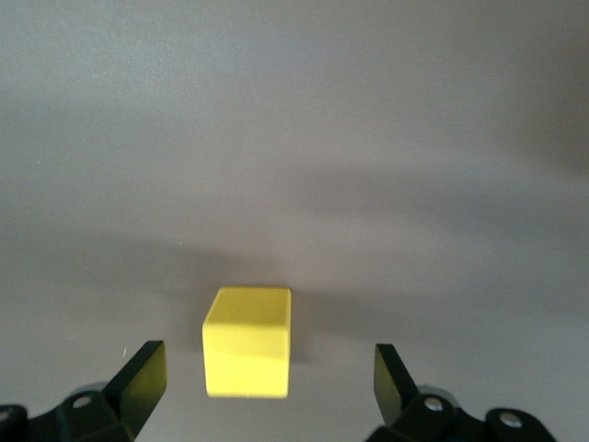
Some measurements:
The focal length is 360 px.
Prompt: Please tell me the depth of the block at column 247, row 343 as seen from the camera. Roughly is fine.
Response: The depth is 20 cm.

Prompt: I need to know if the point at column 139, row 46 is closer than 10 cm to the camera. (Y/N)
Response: N

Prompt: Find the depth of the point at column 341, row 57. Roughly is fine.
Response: Roughly 21 cm.

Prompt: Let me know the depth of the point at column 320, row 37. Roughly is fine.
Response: Depth: 20 cm.

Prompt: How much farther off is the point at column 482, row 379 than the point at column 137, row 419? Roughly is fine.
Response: The point at column 482, row 379 sits 15 cm further back.

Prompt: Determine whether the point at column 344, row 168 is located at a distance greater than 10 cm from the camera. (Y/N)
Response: Y

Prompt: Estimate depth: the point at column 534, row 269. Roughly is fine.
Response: It's 24 cm away.

